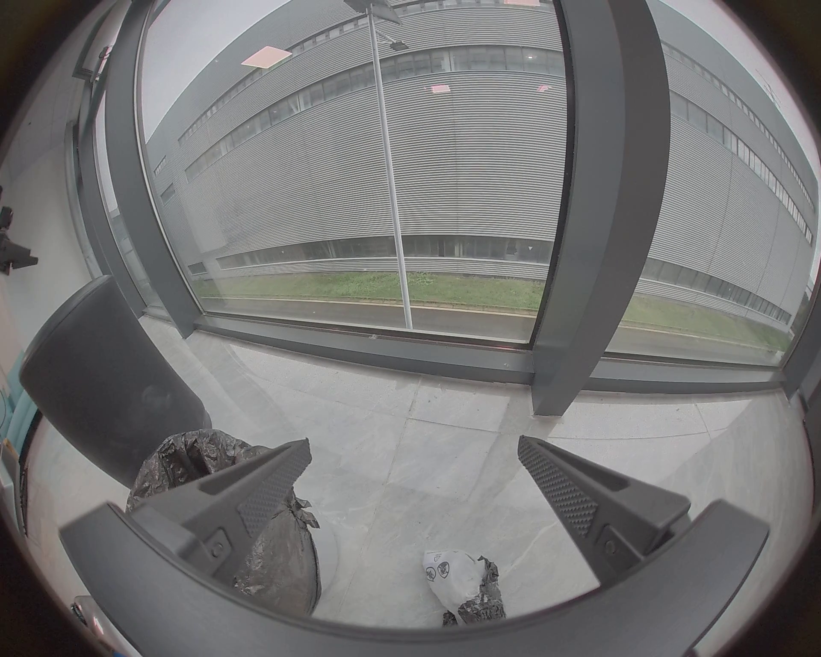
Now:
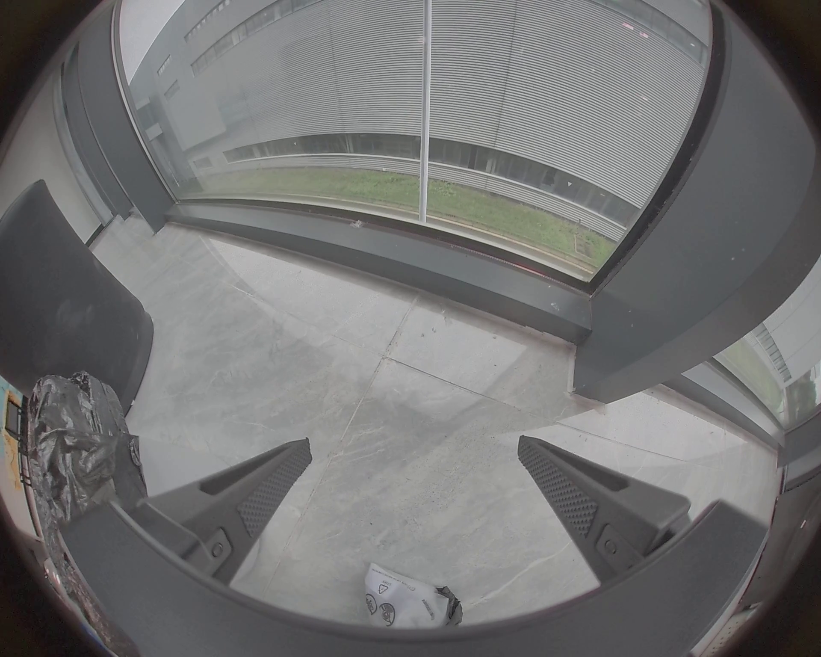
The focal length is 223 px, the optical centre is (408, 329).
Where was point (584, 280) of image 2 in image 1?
[525, 343]
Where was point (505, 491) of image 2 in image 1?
[503, 483]
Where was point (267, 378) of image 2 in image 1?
[330, 444]
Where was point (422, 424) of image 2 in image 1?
[439, 453]
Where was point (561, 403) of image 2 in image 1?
[528, 423]
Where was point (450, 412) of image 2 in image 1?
[455, 442]
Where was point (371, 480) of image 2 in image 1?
[414, 494]
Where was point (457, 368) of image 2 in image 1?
[454, 416]
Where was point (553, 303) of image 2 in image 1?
[507, 363]
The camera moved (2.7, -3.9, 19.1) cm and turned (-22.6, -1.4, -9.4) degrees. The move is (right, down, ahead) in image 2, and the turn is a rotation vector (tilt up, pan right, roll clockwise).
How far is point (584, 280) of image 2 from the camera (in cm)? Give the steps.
Match in image 1: (525, 343)
Lens distortion: too large to triangulate
Depth by eye ≈ 28.3 cm
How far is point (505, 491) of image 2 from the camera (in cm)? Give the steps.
Match in image 1: (503, 483)
Lens distortion: too large to triangulate
Depth by eye ≈ 21.0 cm
